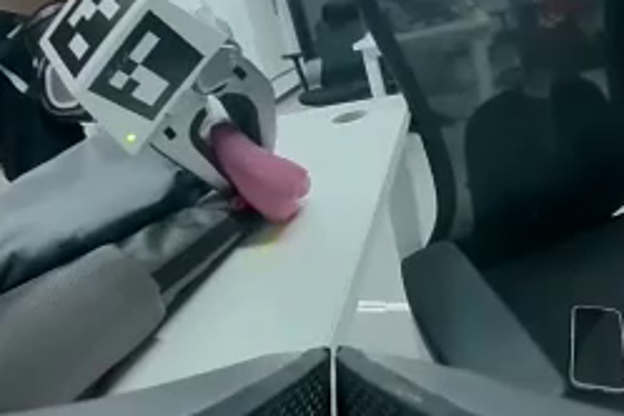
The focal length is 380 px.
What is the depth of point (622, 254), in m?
0.570
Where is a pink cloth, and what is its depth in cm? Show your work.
Pixel: (269, 181)
Opposite edges: (214, 151), (298, 200)
Size in pixels = √((298 - 214)² + (200 - 151)²) = 97 px
Physical size ≈ 7.8 cm
Depth = focal length × physical size / size in pixels = 380 × 7.8 / 97 = 30.6 cm
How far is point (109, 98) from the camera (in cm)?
18.0
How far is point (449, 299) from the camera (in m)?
0.366
